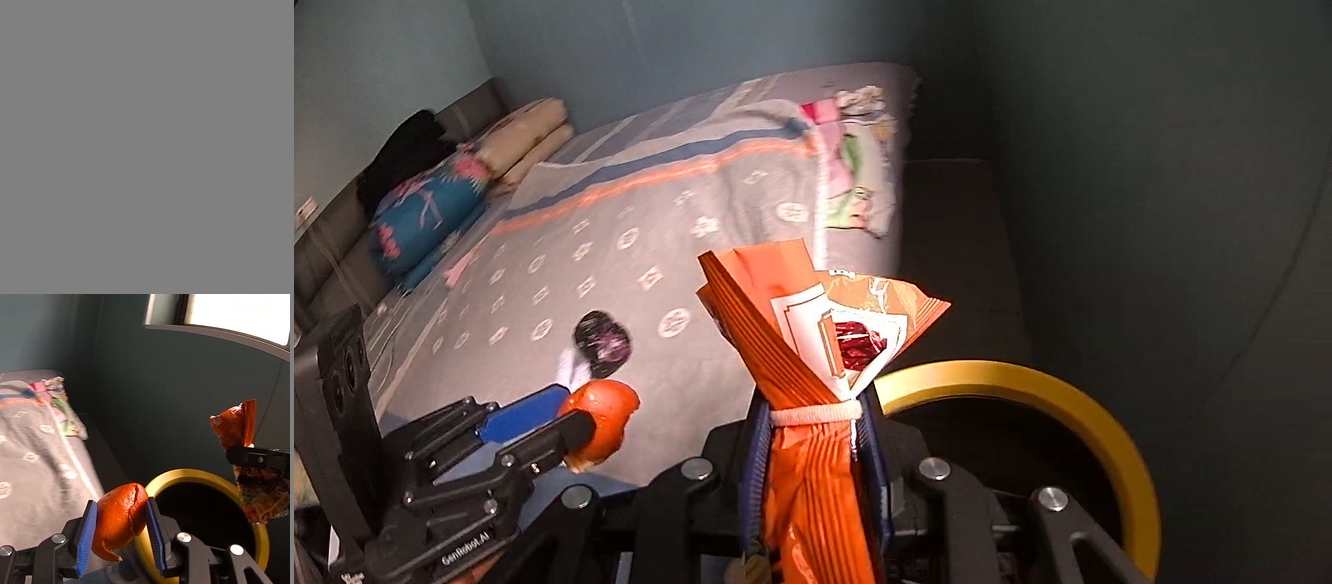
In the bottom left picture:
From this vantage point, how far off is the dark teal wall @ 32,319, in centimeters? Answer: I'd say 102.1 cm.
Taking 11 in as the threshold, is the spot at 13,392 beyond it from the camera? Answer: Yes
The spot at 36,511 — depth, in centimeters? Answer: Roughly 26.7 cm from the viewpoint.
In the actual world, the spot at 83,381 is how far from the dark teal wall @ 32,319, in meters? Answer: I'd say 0.776 m.
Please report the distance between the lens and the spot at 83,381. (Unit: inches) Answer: Roughly 61.2 in from the viewpoint.
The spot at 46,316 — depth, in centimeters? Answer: I'd say 106.4 cm.
